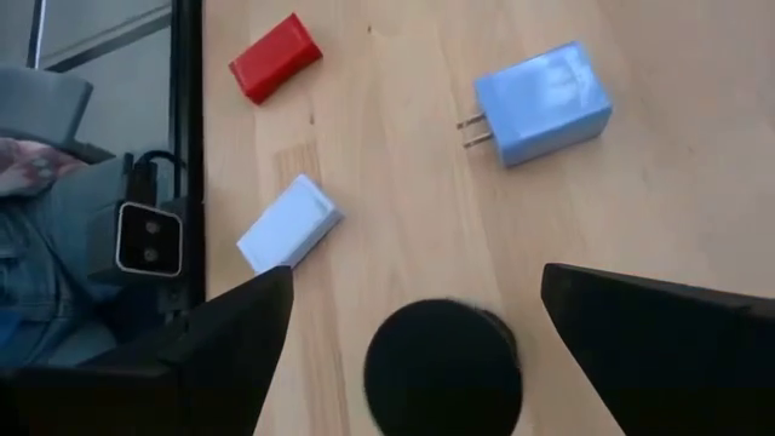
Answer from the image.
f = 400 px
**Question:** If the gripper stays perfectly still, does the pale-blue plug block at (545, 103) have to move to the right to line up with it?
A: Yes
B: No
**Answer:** B

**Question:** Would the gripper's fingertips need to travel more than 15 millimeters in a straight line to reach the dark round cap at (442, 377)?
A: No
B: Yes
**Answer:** B

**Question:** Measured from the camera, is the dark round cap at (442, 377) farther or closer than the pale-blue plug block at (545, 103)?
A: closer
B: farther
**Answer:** A

